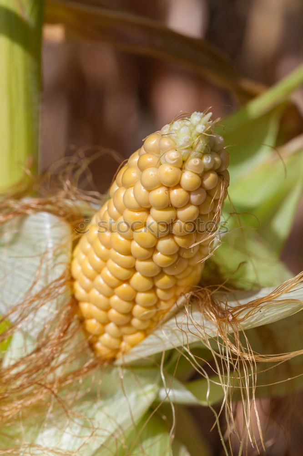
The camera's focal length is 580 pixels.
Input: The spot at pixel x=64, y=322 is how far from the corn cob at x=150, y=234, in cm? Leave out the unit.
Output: 7.2
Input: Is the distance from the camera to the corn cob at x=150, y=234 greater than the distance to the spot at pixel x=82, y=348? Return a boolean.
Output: false
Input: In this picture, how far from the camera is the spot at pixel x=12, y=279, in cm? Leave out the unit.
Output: 29.2
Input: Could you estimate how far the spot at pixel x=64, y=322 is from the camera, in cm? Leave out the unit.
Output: 27.7
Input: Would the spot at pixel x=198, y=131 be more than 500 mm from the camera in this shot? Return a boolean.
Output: false
